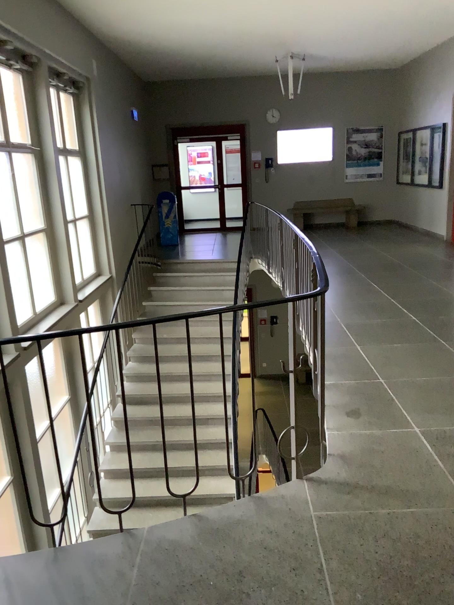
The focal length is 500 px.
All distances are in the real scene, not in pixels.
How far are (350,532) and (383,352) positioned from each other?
2.13 metres

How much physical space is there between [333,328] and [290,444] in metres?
2.25

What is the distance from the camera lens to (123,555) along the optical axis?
1.98 m

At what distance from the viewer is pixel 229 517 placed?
2.18 m

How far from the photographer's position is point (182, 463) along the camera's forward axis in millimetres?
2195

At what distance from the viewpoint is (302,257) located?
4.01m

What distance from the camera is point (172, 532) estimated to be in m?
2.09

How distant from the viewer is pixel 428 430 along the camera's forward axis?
2.80 metres

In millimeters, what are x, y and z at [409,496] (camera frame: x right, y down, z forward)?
(822, 901, 2254)

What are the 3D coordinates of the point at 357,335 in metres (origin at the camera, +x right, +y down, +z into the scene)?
(1.14, 0.35, 4.37)

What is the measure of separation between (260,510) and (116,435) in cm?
72

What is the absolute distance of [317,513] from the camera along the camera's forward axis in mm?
2178

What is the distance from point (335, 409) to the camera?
310 centimetres

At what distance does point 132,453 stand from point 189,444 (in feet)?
0.82

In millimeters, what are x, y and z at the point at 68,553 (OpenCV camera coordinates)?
(-630, 1030, 2010)

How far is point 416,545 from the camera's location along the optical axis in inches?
77.4
